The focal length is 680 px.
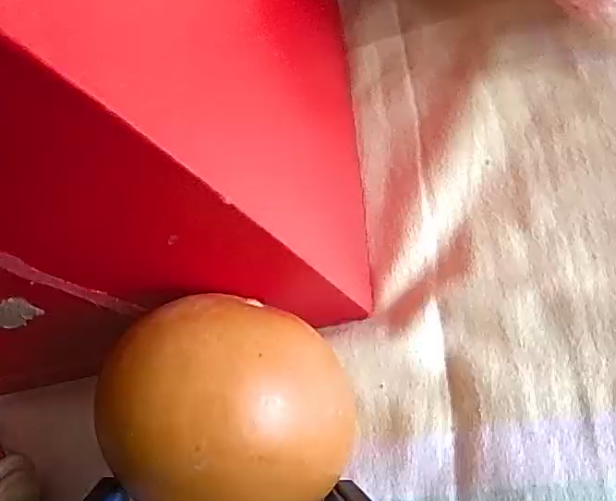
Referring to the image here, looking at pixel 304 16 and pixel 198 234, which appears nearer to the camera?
pixel 198 234

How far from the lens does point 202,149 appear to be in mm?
123

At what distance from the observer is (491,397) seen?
15.7cm

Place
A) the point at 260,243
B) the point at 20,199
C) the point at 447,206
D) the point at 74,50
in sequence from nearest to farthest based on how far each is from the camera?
the point at 74,50 → the point at 20,199 → the point at 260,243 → the point at 447,206

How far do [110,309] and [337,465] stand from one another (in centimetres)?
7.2

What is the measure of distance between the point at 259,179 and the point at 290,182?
1.4 cm

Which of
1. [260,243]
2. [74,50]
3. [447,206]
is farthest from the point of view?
[447,206]

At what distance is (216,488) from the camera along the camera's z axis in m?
0.112

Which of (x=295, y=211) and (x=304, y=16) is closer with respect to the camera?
(x=295, y=211)

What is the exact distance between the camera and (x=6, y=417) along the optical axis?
22.7cm

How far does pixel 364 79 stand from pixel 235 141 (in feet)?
0.301

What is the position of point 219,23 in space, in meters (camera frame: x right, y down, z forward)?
(-0.018, -0.049, 0.141)

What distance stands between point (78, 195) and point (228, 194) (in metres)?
0.027

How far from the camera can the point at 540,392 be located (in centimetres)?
15.2

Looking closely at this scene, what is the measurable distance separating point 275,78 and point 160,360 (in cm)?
7.7

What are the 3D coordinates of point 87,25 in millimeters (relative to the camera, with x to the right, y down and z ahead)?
(-34, -36, 101)

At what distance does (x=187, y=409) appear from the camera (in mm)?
112

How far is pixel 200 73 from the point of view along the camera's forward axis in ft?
0.424

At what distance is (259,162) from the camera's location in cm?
14.2

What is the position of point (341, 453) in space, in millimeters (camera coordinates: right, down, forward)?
(7, 38, 125)

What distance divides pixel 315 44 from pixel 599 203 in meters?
0.090

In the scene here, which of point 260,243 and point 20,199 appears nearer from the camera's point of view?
point 20,199

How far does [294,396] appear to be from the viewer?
0.385 ft
